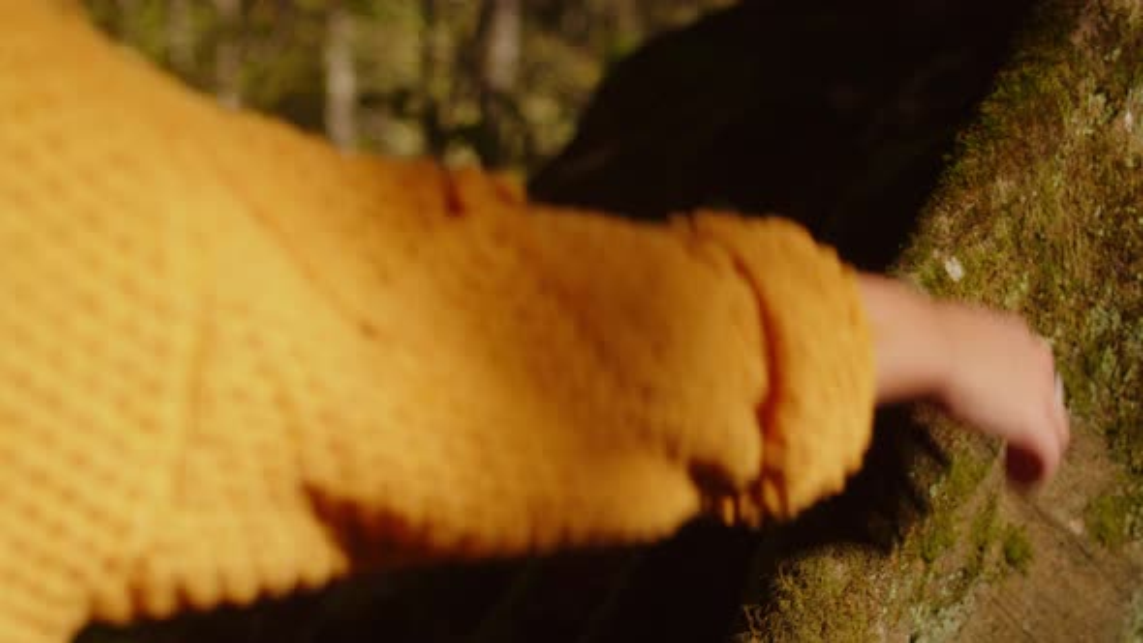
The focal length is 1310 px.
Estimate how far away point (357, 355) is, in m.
0.507
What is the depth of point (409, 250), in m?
0.526
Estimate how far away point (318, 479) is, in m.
0.503
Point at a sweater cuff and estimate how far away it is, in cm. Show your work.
Pixel: (803, 365)
Endpoints: (787, 221), (818, 496)
Apparent span = √((818 - 787)² + (496 - 221)²) = 277 px
Real span ≈ 12.0 cm
Distance = focal length × real span / apparent span = 1310 × 12.0 / 277 = 56.8 cm
